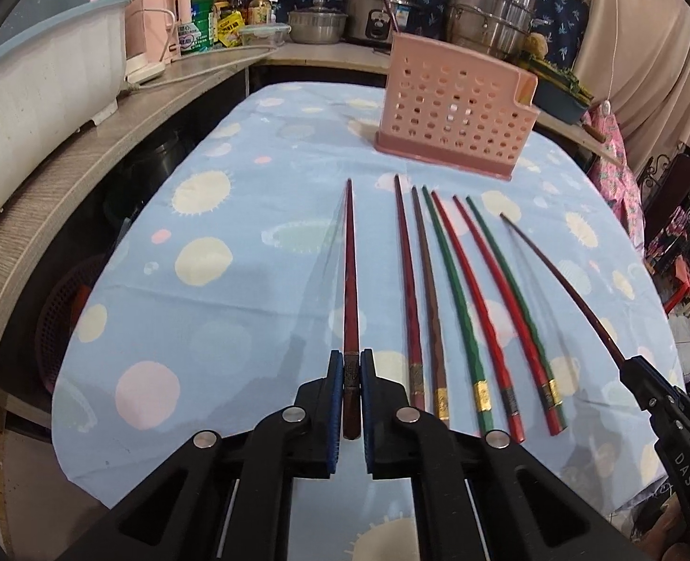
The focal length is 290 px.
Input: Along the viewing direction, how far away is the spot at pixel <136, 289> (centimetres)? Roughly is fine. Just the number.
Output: 18
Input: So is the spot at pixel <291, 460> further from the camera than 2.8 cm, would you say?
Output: yes
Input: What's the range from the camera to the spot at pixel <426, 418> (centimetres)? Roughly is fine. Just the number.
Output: 7
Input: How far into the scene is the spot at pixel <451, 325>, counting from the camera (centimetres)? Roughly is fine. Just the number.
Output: 19
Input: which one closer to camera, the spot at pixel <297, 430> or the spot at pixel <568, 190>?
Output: spot at pixel <297, 430>
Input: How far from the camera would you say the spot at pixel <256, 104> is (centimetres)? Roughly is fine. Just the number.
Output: 39
